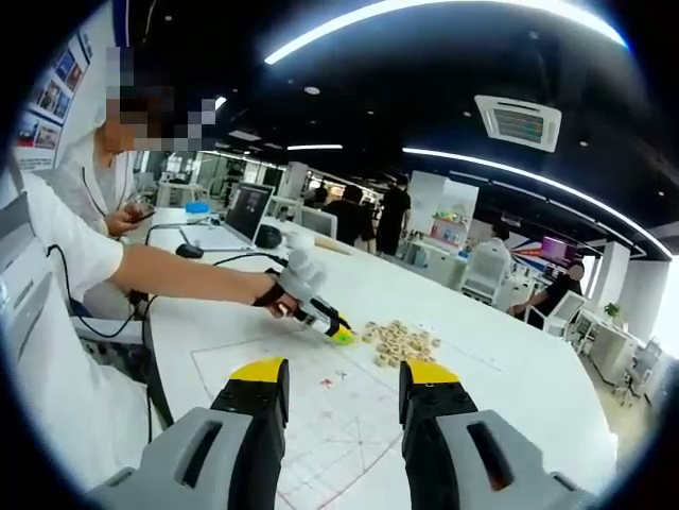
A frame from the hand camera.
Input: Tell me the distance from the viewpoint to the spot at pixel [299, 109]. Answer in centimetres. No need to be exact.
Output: Around 332 cm.
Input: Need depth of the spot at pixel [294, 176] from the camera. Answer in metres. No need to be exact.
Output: It's roughly 5.07 m from the lens.
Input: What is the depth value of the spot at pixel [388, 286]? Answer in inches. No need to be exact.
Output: 34 in, roughly.
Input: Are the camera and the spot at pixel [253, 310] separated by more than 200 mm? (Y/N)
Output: Y
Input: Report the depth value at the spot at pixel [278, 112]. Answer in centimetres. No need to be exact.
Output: The depth is 348 cm.
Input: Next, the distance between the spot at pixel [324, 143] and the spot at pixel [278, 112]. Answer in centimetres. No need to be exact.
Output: Around 149 cm, point to point.
